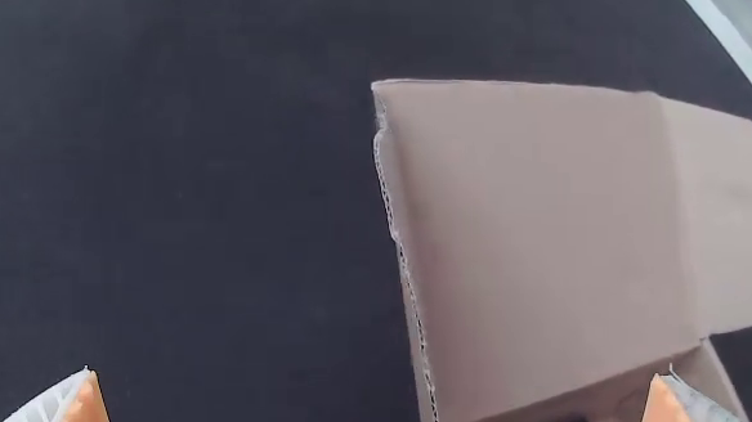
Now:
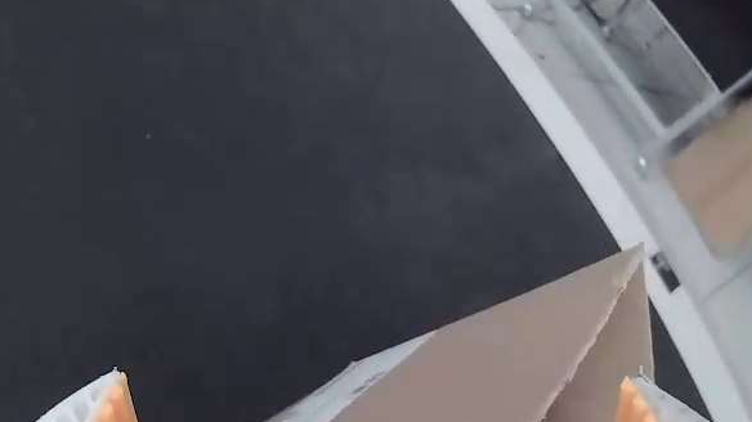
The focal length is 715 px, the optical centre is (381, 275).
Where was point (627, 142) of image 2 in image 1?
out of view
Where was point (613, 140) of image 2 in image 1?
out of view
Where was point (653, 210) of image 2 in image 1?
out of view
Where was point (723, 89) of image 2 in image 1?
out of view
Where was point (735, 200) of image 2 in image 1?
out of view
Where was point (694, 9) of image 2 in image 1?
out of view
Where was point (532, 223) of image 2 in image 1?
out of view
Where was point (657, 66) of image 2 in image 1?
out of view
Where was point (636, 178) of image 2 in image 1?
out of view
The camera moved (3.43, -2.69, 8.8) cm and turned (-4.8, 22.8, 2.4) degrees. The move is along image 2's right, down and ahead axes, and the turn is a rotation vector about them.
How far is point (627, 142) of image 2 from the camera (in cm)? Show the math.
Match in image 1: out of view, so can't triangulate
Depth ≈ 290.6 cm
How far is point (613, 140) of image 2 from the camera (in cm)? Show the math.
Match in image 1: out of view, so can't triangulate
Depth ≈ 280.6 cm
